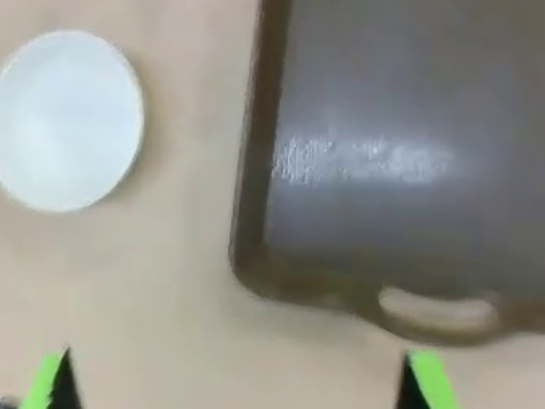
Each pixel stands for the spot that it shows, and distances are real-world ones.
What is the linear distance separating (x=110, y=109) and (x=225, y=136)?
0.084 m

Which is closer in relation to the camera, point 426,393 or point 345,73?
point 426,393

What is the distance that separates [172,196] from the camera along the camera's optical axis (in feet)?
1.318

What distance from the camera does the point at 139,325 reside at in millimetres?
410

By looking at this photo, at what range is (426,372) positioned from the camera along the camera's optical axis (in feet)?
0.399

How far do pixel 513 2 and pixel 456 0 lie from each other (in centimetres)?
4.2

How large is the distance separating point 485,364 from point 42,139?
35.8 cm

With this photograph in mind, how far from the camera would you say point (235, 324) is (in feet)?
1.325

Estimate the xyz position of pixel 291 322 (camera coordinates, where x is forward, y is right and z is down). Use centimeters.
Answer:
(40.1, 1.4, 8.2)

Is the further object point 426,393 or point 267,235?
point 267,235

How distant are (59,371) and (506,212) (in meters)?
0.336

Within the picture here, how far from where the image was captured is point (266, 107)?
38.1 centimetres

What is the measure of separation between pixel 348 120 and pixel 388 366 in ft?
0.566

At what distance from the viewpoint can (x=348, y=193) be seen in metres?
0.391

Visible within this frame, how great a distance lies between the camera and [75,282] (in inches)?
16.21

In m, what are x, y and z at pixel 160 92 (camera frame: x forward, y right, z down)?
(0.398, -0.077, -0.078)

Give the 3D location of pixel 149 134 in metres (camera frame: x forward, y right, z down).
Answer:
(0.400, -0.085, -0.049)

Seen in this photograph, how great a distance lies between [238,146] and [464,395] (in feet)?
0.789

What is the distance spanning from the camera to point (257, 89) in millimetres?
370

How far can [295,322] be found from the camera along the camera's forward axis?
1.313 feet
